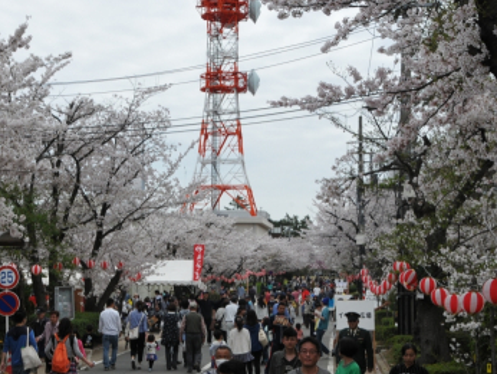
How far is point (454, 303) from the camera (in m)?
11.234
